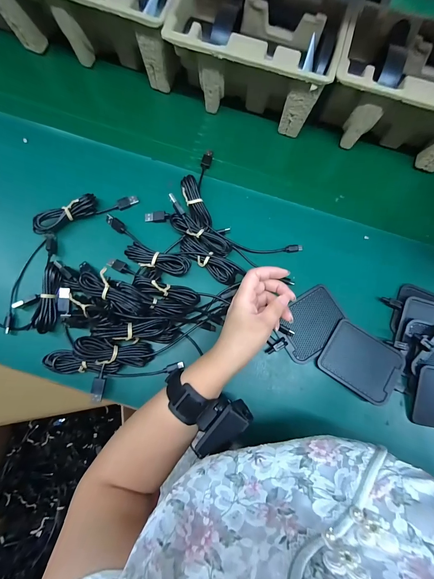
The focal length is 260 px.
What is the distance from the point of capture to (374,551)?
0.161 m

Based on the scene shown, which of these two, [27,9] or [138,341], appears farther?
[27,9]

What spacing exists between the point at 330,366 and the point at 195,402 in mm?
190

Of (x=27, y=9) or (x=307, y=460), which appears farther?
(x=27, y=9)

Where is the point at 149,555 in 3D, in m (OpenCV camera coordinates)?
(-0.044, 0.174, 0.169)

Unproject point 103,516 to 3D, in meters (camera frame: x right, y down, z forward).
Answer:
(-0.113, 0.227, 0.257)

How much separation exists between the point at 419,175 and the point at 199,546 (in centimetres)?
56.7

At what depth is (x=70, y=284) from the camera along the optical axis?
1.132ft

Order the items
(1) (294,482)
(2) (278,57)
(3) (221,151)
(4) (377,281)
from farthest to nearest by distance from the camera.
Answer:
(3) (221,151)
(4) (377,281)
(2) (278,57)
(1) (294,482)

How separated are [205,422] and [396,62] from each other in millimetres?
506

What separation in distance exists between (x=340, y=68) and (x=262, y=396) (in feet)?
1.419

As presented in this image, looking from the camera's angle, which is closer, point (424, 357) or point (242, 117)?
point (424, 357)

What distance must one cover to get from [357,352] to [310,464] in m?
0.181

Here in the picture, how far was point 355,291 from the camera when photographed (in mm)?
379

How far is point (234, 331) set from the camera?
0.921ft

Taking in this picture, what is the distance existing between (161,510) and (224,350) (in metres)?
0.141

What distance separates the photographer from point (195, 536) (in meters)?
0.190

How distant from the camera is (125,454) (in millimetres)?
285

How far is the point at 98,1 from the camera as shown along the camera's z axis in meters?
0.324

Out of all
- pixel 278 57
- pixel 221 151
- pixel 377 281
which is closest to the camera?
pixel 278 57

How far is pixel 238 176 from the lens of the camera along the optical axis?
1.425 feet

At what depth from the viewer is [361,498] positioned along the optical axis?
18.8cm

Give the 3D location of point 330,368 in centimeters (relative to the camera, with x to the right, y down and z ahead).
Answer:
(15.3, 10.6, 34.7)
